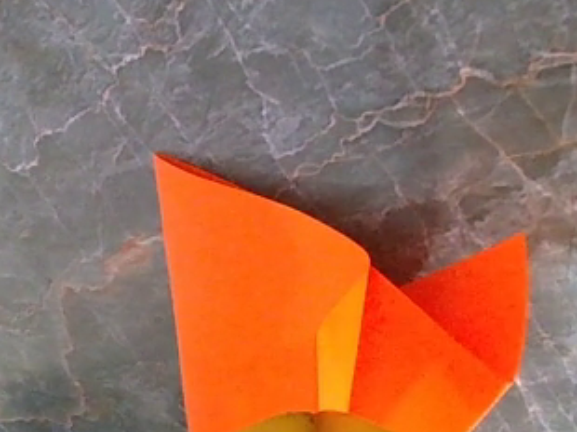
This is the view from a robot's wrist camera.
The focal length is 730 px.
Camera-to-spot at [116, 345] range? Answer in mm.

181mm

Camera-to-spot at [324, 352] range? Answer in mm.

131mm

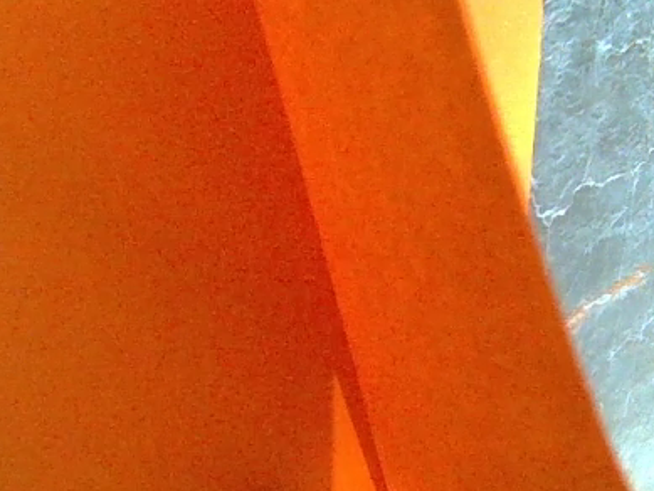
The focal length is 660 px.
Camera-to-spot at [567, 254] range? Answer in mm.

139mm

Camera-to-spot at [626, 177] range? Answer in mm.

150mm

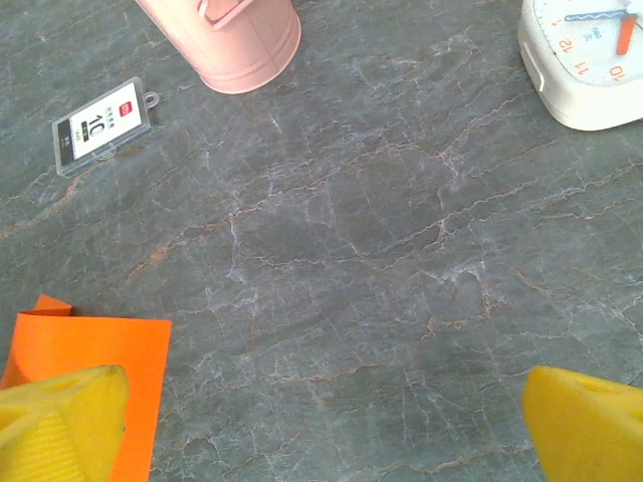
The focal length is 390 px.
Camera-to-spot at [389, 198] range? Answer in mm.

244mm

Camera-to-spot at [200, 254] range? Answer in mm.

270mm

